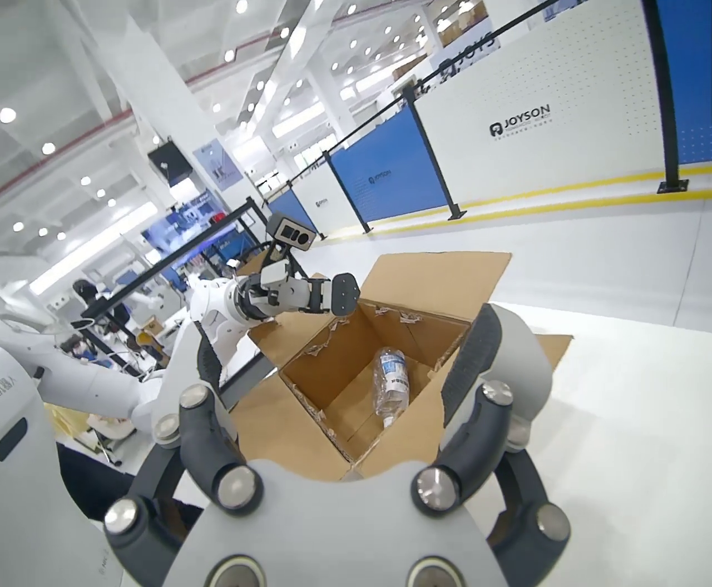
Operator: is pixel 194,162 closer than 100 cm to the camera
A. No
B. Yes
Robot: A
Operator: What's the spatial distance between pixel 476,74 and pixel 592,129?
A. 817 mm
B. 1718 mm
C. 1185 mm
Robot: A
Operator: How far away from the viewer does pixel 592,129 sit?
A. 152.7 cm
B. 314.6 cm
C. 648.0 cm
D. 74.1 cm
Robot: A
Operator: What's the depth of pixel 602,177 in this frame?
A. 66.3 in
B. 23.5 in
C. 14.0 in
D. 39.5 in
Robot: A
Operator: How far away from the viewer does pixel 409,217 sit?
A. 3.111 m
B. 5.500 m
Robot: A
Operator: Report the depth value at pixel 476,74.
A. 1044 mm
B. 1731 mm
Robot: B
